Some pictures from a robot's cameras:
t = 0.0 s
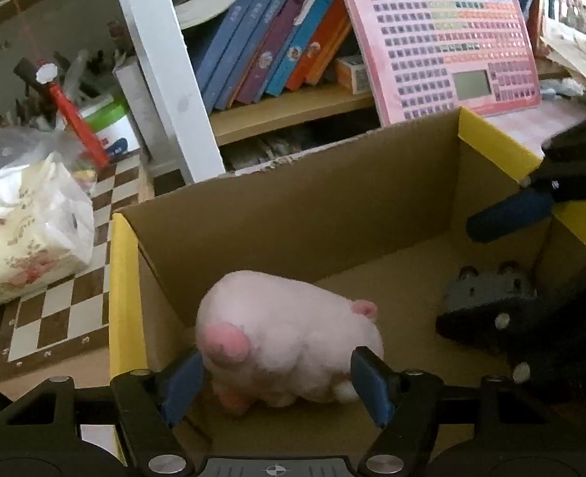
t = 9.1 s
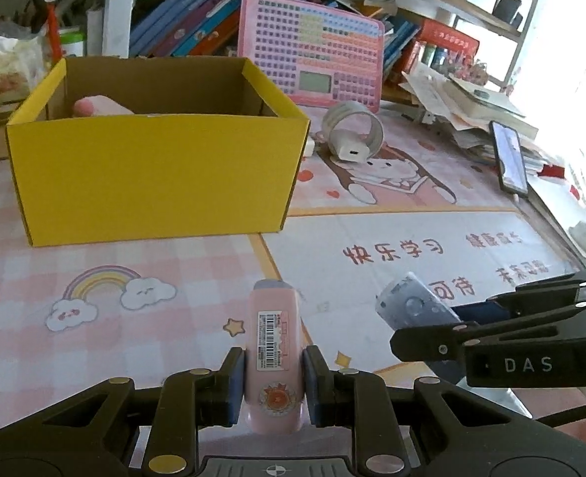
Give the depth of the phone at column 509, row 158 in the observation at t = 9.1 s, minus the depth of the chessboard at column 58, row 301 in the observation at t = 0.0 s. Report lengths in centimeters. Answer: 38.5
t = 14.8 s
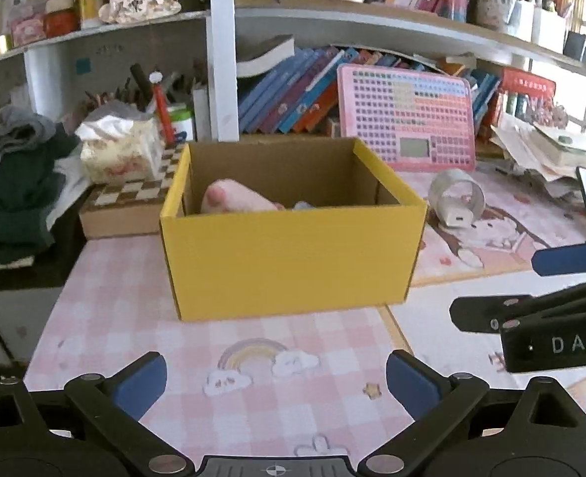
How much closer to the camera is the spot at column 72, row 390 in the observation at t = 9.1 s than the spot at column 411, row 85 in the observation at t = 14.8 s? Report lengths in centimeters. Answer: 51.7
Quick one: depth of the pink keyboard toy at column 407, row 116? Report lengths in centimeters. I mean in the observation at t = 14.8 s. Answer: 71.7
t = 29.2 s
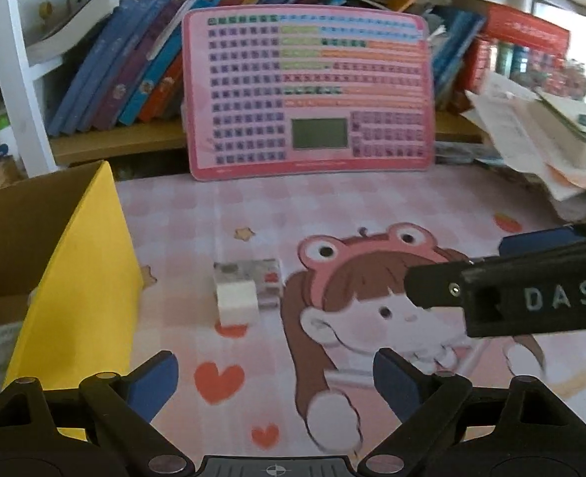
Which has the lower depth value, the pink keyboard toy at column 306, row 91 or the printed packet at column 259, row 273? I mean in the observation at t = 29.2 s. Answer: printed packet
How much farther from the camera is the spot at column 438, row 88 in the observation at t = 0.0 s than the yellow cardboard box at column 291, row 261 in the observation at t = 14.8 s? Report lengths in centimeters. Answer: 9.7
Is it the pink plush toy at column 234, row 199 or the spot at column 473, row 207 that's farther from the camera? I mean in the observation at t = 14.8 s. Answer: spot at column 473, row 207
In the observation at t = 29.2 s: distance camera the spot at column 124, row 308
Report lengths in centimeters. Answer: 24.2
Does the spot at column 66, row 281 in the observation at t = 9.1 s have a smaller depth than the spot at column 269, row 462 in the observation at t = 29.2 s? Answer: Nope.
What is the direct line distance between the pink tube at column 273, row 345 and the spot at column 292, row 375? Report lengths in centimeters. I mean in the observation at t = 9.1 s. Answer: 1.4
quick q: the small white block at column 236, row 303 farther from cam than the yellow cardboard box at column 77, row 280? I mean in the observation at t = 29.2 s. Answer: Yep.
